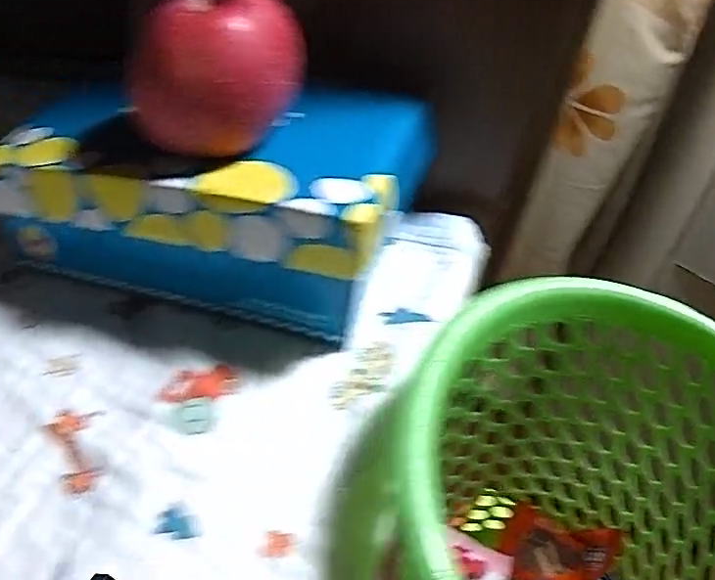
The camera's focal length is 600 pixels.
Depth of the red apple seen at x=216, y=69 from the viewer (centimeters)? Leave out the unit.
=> 24.9
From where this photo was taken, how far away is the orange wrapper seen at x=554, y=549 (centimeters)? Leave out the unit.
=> 40.1
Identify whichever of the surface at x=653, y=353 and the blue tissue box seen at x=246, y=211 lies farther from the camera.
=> surface at x=653, y=353
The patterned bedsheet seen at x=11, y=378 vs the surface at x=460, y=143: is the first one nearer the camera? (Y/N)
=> Y
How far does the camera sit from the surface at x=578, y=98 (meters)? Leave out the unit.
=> 0.632
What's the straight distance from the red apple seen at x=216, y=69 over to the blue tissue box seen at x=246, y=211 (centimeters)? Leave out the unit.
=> 6.6
